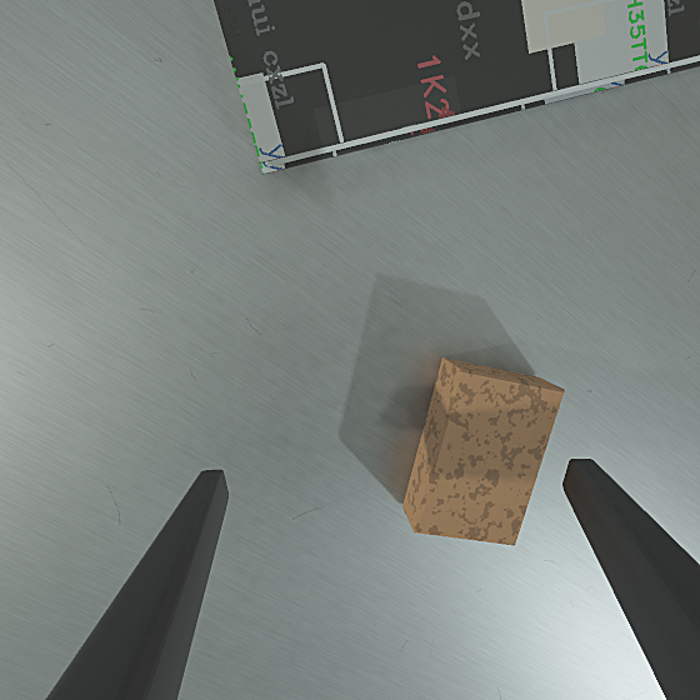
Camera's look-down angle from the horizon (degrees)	76
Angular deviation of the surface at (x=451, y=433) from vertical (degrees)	88
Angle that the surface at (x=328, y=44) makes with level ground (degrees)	0
